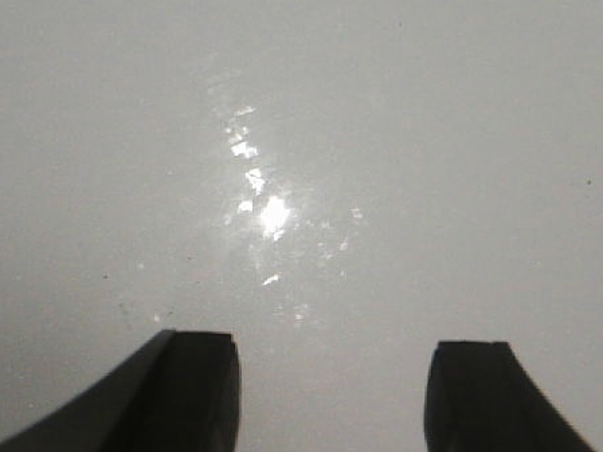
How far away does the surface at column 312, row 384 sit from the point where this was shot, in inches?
approx. 11.0in

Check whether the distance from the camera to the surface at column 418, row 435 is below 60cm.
yes

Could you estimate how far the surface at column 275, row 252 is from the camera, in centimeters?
approx. 30.9cm

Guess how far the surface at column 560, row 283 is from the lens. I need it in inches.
approx. 11.6in

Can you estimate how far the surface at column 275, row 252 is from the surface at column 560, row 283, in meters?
approx. 0.132m

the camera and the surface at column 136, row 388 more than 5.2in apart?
no

